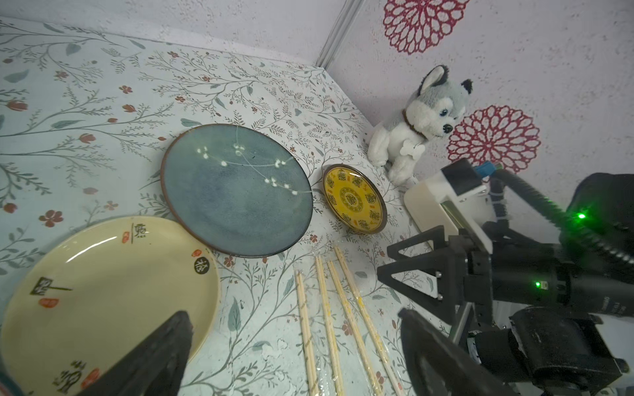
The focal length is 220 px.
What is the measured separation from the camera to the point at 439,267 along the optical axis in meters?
0.22

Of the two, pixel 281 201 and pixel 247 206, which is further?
pixel 281 201

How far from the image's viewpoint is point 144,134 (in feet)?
0.99

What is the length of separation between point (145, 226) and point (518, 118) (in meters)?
0.73

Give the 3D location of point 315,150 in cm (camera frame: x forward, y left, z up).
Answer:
(47.8, -2.9, 9.0)

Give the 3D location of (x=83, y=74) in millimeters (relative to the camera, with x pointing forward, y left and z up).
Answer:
(310, 304, 160)

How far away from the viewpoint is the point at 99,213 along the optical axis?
9.06 inches

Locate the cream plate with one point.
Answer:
(103,291)

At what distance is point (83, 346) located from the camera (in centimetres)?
17.3

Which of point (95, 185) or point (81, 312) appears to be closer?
point (81, 312)

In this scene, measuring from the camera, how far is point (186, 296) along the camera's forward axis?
22.2cm

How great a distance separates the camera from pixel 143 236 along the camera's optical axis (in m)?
0.23

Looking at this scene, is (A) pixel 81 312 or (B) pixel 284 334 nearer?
(A) pixel 81 312

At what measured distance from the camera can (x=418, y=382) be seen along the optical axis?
0.08m

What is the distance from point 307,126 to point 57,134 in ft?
1.32

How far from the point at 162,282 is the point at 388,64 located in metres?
0.75

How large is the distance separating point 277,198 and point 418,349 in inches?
10.60

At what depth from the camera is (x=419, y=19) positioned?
0.59 metres
